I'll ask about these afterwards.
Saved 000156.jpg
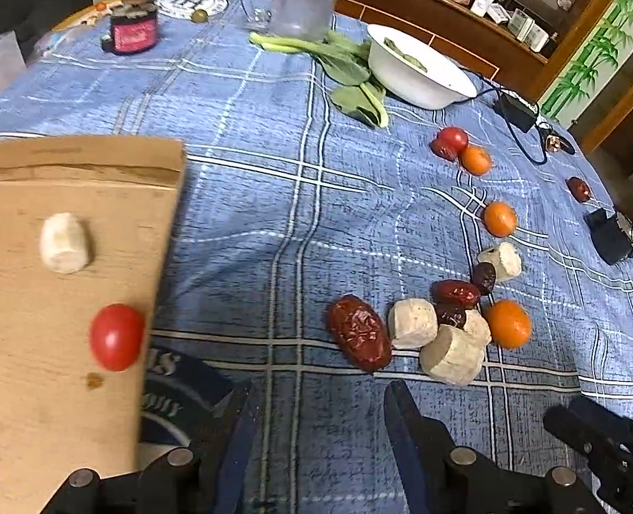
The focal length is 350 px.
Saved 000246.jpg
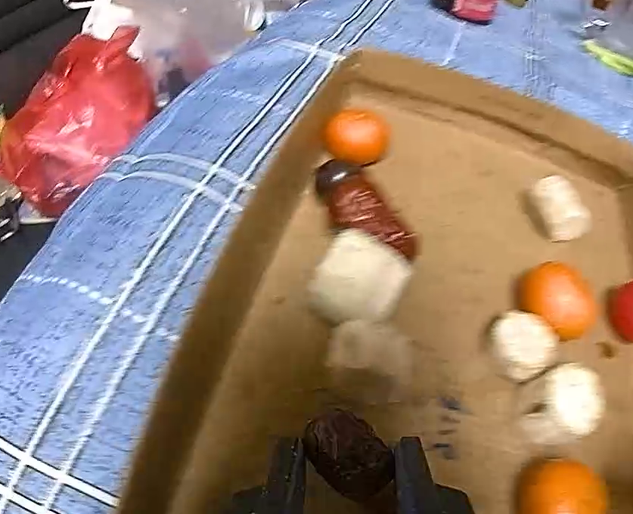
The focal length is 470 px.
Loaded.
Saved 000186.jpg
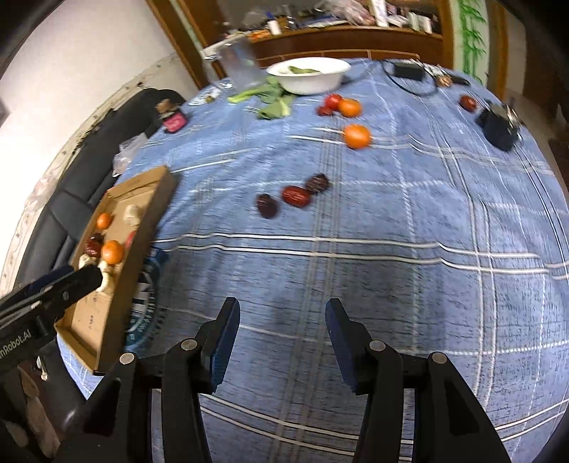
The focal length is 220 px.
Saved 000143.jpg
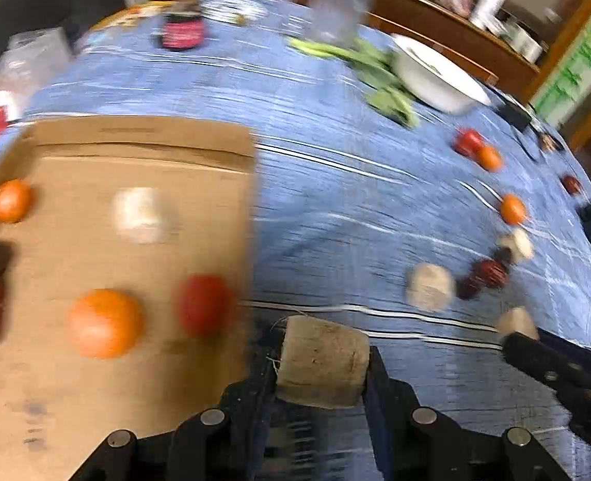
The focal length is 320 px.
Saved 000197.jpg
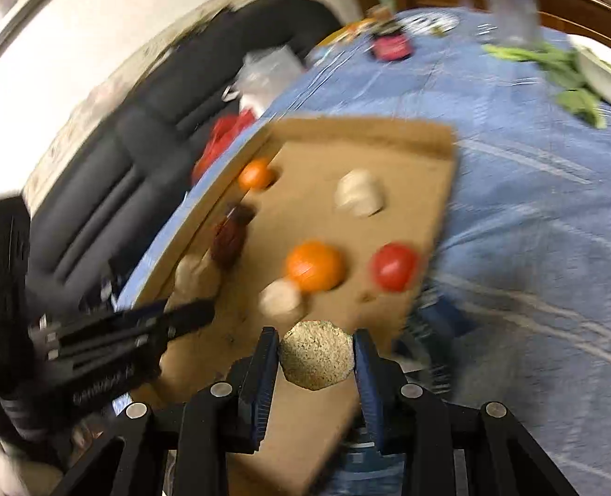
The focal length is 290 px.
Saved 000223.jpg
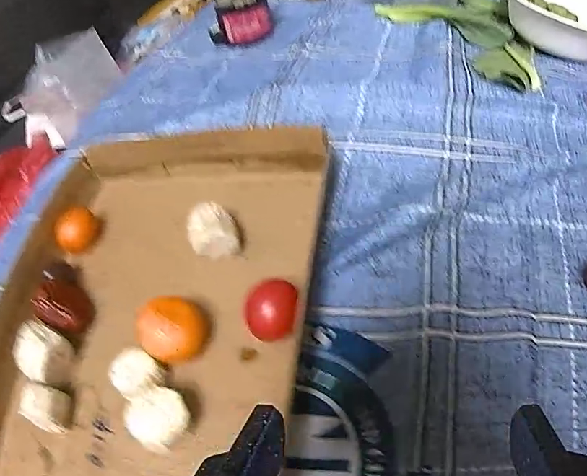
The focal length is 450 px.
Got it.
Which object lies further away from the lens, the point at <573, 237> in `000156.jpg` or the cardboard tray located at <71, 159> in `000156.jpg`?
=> The point at <573, 237> in `000156.jpg`.
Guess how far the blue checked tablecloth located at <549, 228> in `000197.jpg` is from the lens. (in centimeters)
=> 15.1 cm.
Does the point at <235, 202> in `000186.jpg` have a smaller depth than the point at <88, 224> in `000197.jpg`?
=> Yep.
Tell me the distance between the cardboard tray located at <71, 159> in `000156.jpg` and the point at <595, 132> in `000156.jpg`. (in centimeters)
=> 122.1 cm.
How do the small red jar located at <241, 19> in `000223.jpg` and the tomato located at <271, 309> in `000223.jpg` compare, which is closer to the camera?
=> The tomato.
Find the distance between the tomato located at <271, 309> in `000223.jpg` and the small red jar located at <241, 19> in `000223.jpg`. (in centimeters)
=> 35.5 cm.
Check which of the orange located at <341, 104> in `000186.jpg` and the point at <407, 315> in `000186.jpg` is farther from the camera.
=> The orange located at <341, 104> in `000186.jpg`.
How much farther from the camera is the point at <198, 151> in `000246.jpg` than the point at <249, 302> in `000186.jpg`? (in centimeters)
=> 5.3 cm.
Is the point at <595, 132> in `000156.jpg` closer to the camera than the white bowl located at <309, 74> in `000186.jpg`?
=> Nope.
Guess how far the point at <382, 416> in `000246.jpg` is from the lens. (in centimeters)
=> 16.3 cm.
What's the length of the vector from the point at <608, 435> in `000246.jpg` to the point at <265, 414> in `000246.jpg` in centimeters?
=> 15.0 cm.
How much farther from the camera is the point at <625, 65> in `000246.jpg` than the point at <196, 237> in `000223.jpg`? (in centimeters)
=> 15.5 cm.
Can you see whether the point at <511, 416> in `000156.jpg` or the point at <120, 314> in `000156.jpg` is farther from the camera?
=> The point at <511, 416> in `000156.jpg`.
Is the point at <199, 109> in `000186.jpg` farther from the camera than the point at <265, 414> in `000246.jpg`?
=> Yep.
